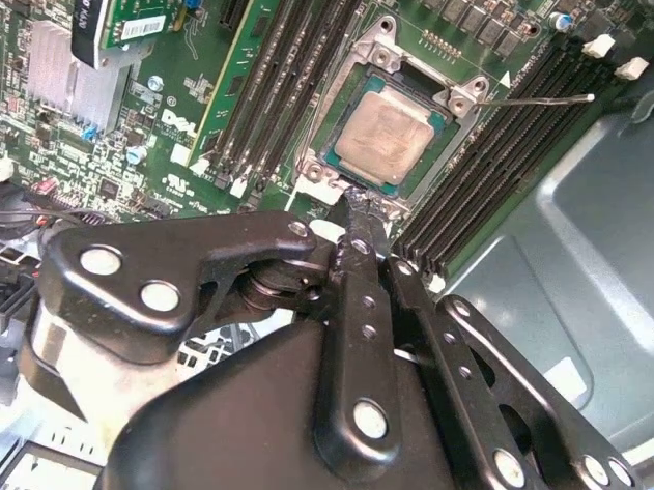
- the surface at (271, 131) distance from lens (millimetres): 226
- estimated depth of the surface at (199, 109) (millimetres): 225
- the surface at (630, 382) behind the surface at (51, 283) (depth) (millimetres): 78
- viewer distance to the surface at (397, 452) (millimetres): 61
- measured distance the surface at (199, 109) to the surface at (445, 411) (millimetres): 205
- depth at the surface at (553, 198) (millimetres): 222
- d(the surface at (271, 131), the surface at (553, 198)) (millimetres): 159
- the surface at (445, 411) camera distance (millimetres): 76
